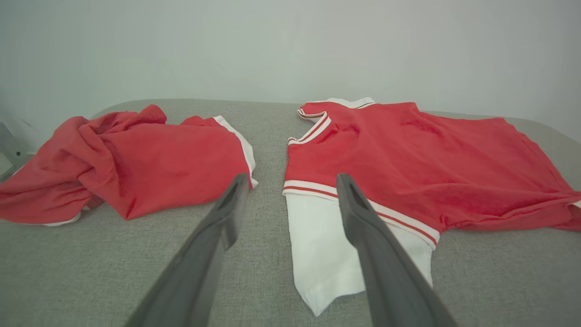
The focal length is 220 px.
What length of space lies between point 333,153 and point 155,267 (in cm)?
21.2

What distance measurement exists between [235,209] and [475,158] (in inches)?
14.61

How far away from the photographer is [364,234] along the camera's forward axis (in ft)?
0.242

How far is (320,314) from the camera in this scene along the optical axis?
0.164 m

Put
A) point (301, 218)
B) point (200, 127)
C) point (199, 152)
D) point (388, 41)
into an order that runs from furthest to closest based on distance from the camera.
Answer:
point (388, 41), point (200, 127), point (199, 152), point (301, 218)

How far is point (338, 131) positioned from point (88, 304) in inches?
12.07

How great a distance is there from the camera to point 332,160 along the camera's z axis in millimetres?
263

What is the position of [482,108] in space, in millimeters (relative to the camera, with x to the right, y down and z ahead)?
(597, -151, 665)

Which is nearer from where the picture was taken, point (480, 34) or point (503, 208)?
point (503, 208)

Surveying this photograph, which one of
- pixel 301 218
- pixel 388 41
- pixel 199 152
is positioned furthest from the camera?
pixel 388 41

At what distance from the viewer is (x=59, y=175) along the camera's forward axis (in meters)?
0.184

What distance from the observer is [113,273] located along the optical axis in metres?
0.171

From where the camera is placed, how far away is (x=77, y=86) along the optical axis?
0.547 metres

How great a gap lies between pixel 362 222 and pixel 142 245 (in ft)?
0.645

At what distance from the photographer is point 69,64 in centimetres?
51.3

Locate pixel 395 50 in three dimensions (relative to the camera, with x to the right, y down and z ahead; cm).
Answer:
(26.4, -26.7, 54.5)

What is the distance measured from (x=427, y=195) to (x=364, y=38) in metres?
0.445

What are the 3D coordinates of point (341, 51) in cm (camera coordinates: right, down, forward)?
(12.7, -26.0, 53.9)

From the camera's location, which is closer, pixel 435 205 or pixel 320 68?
pixel 435 205

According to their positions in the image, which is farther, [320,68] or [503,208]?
[320,68]

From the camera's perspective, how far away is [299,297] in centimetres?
17.0

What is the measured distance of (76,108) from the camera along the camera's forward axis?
0.582 m

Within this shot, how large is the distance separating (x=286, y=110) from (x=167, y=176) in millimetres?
239
